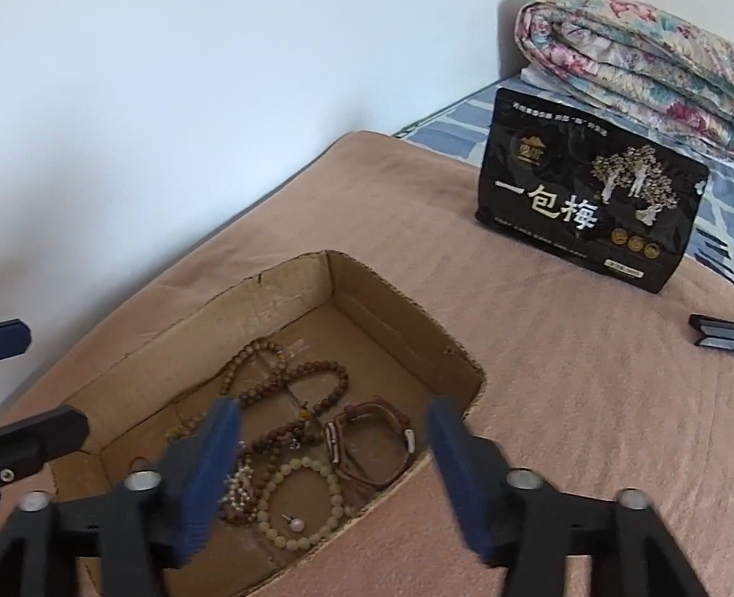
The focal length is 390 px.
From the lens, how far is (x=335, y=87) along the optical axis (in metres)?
0.496

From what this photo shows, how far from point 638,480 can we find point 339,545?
223mm

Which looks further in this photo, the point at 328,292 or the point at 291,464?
the point at 328,292

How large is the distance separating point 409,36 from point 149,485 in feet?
2.321

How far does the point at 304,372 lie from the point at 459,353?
0.387 ft

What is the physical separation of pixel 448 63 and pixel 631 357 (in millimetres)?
667

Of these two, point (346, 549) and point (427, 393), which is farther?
point (427, 393)

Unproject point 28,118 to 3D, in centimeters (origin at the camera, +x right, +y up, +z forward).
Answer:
(-27.8, 15.4, 21.1)

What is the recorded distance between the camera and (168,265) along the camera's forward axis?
40.8 centimetres

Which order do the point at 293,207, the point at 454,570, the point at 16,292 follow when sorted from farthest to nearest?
1. the point at 293,207
2. the point at 16,292
3. the point at 454,570

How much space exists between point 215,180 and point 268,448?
1.012 feet

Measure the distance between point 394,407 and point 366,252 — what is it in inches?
7.41

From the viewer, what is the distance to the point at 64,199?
275mm

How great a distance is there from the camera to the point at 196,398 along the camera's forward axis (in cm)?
27.9

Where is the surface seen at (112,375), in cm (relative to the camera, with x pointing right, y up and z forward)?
(-17.7, -5.4, 23.1)

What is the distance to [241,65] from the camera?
0.365 metres

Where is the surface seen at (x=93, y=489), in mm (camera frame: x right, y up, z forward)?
(-187, -134, 202)

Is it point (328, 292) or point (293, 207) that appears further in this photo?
point (293, 207)

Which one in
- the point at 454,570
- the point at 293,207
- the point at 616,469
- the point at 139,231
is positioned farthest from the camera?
the point at 293,207

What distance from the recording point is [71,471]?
0.192 metres

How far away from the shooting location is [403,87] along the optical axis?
0.618 m

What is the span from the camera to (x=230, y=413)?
10.4 cm

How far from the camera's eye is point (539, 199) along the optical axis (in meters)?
0.362
